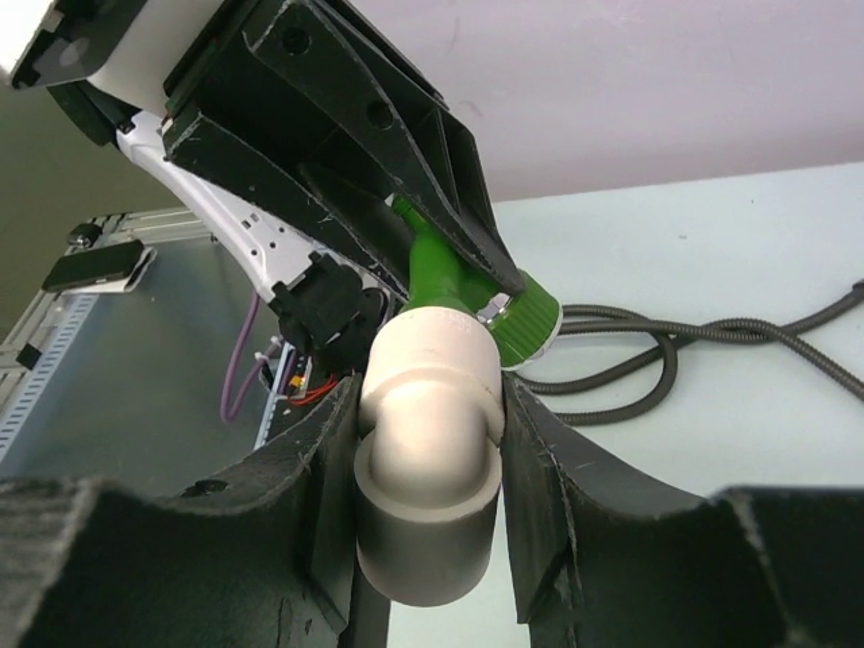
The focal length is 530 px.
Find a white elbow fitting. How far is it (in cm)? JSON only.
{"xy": [427, 465], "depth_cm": 11.2}
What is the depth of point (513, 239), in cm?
69.8
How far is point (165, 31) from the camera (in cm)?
15.7
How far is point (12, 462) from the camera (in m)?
0.62
